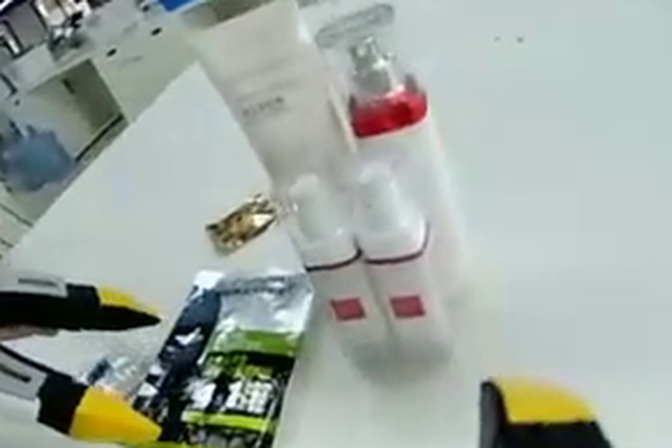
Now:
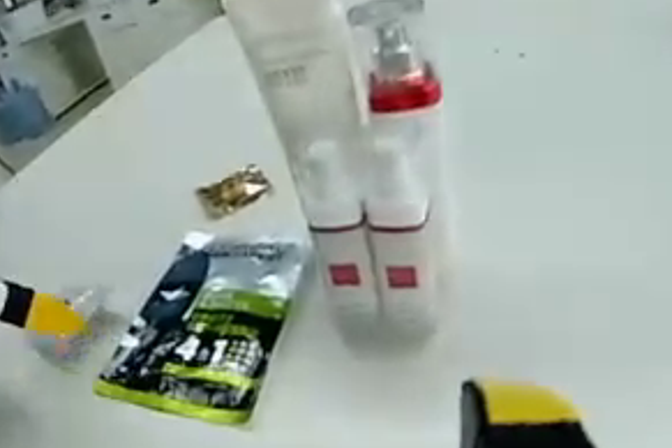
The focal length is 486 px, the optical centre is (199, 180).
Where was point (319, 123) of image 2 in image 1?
[304, 155]
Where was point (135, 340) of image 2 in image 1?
[153, 389]
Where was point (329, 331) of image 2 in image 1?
[340, 365]
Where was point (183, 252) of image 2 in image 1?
[194, 294]
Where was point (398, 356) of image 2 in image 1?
[413, 384]
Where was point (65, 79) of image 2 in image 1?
[80, 119]
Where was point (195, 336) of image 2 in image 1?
[210, 380]
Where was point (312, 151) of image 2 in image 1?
[299, 186]
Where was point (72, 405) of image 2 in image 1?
out of view
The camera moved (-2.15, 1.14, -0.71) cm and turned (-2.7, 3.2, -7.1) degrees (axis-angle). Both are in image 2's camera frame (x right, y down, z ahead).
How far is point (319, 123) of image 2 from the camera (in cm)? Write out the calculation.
In image 1: (304, 155)
Lens distortion: small
Without the rotation = (304, 155) rotated by (2.7, -3.2, 7.1) degrees = (280, 144)
Disparity in x = 280 - 319 = -39 px
Pixels from centre = 280 - 199 = 81 px
Depth = (focal length · move right - pixels from centre · move ahead) / disparity = (486 · (-2.15) - 81 · (-0.71)) / (-39) = (-1044.9 - (-57.51)) / (-39) = -987.39 / (-39) = 25.3 cm
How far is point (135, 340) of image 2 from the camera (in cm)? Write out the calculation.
In image 1: (153, 389)
Lens distortion: too large to triangulate
Estimated depth ≈ 31.6 cm
